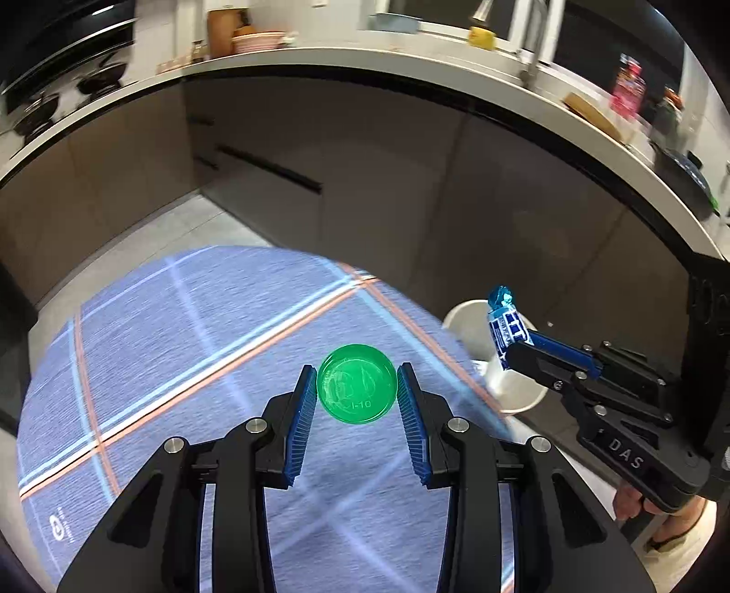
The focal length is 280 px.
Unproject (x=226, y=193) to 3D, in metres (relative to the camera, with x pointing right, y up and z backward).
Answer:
(-0.635, 0.543, -1.149)

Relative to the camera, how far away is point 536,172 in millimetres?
373

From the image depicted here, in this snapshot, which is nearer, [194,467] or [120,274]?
[194,467]

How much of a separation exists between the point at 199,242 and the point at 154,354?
1.121 meters

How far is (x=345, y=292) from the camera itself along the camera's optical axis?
0.925 feet

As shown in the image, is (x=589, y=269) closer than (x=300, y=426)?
No

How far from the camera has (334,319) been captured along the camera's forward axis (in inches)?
10.27

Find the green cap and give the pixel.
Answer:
(356, 383)

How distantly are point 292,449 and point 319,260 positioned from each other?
0.253 metres

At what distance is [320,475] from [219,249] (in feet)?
0.888

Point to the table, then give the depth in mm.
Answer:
(183,365), 212 mm

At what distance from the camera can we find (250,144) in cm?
82.2

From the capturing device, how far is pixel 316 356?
23.6 centimetres

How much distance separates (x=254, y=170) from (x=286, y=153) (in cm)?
23.0

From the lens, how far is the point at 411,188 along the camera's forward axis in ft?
1.870

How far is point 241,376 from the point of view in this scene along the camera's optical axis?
216mm

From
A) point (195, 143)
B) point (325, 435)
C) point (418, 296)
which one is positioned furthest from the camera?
point (195, 143)

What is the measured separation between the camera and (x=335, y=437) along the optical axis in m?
0.196

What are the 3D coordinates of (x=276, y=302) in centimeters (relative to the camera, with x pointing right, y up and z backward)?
(-8.1, 0.5, -26.6)
